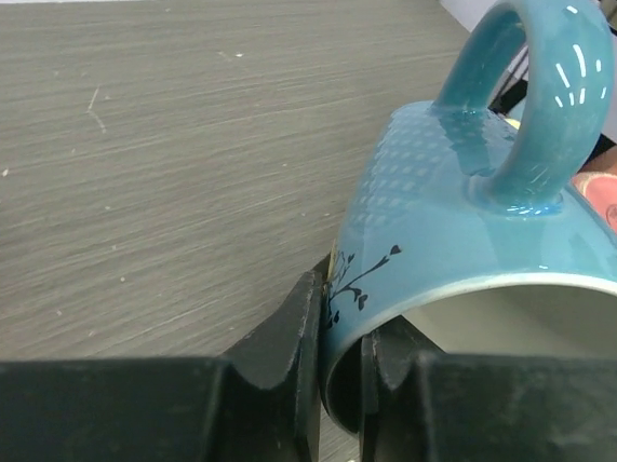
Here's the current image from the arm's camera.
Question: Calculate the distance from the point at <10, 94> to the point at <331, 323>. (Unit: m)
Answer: Roughly 0.412 m.

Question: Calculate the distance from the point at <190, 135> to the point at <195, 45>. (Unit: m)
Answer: Roughly 0.136 m.

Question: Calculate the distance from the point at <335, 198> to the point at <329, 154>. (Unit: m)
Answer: Roughly 0.055 m.

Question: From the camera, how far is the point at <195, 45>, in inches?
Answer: Roughly 19.9 in.

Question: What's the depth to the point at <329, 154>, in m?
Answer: Roughly 0.460 m.

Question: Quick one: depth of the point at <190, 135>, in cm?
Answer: Roughly 42.8 cm.

